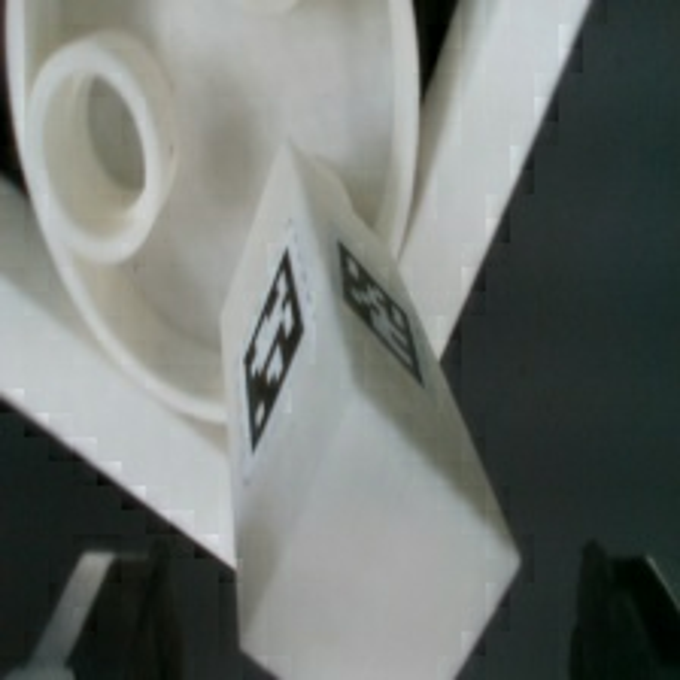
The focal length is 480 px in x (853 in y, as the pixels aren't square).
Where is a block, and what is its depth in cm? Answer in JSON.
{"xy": [374, 538], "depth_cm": 8.0}
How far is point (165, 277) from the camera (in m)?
0.150
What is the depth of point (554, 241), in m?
0.169
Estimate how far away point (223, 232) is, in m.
0.149
